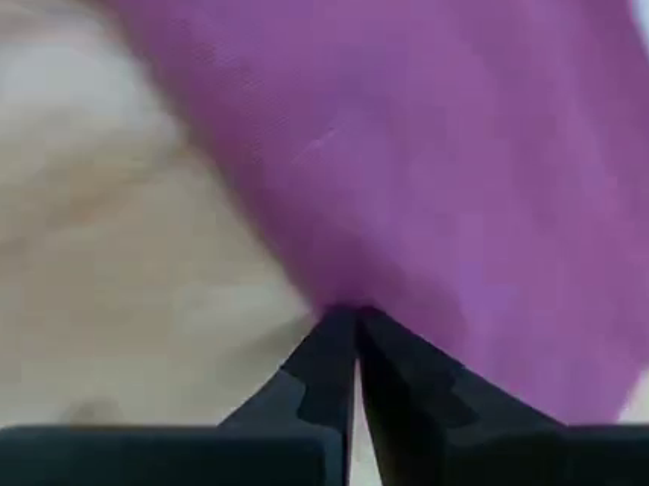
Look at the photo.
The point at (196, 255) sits 9.4 cm from the camera.
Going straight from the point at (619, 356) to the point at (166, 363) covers 14.3 cm.
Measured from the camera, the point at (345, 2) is 10.6 cm away.
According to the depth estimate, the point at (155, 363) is 9.3 cm from the camera.
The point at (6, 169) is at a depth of 8.0 cm.
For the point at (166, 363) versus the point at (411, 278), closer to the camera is the point at (166, 363).
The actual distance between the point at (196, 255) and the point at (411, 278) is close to 5.2 cm.
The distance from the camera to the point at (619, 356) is 15.9 cm.
